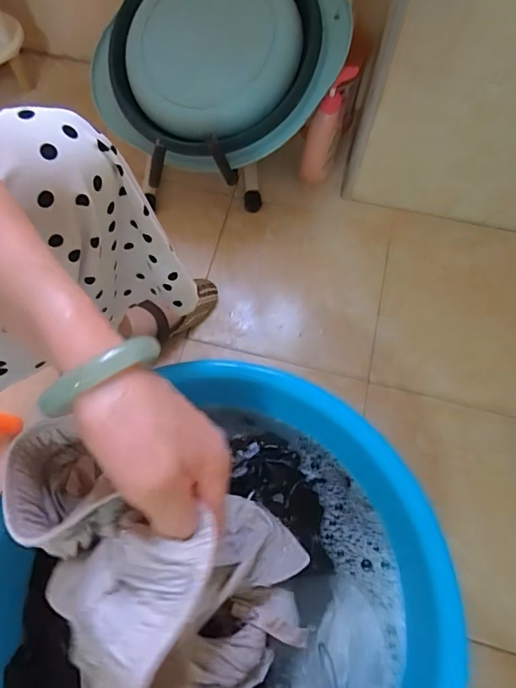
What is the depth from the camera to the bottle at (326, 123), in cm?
84.3
